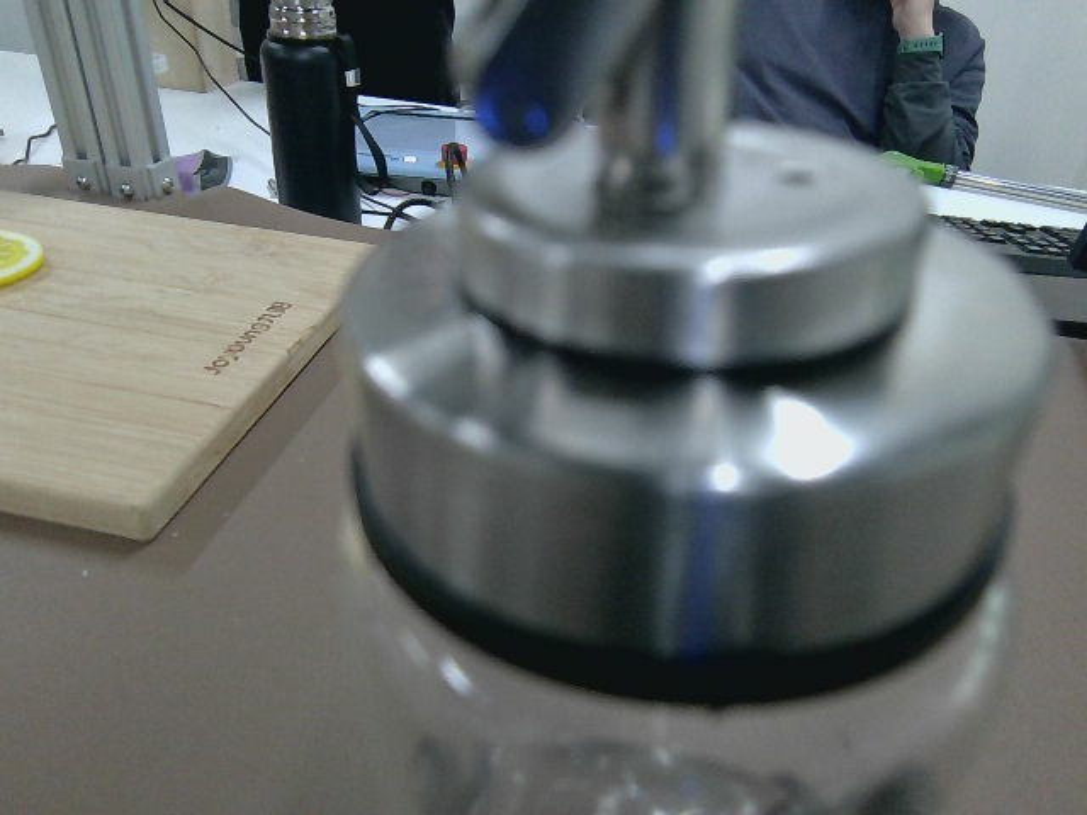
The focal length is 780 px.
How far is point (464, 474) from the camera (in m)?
0.251
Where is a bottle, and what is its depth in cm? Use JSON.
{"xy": [308, 60], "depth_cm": 61.3}
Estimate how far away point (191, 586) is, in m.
0.269
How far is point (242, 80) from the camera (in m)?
1.229
